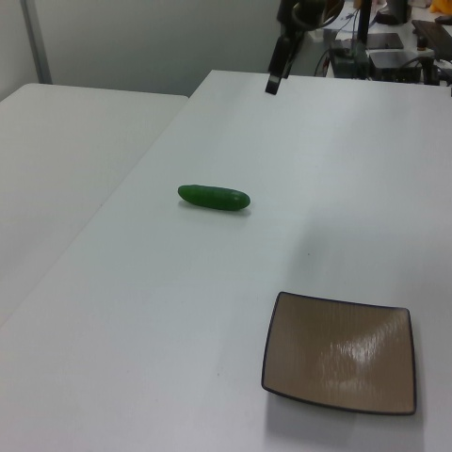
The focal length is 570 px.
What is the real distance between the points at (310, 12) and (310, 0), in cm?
1.9
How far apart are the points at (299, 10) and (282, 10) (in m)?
0.032
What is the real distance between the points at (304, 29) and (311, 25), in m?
0.013
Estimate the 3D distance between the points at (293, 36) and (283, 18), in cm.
3.4
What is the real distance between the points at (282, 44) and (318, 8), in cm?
8.4
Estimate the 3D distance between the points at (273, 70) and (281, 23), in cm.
8.1
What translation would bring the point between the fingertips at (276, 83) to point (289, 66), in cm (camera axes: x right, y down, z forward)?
2.8, -3.7, 1.8
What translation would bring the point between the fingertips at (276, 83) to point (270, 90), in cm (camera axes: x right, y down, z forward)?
-1.8, 2.5, -4.6
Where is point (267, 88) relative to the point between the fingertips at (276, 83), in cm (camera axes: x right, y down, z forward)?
-2.3, 2.2, -4.6
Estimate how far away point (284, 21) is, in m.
0.983
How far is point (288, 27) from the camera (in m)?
0.983
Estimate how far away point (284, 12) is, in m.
0.978
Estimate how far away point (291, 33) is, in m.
0.986
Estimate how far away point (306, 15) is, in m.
0.965
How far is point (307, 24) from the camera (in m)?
0.976
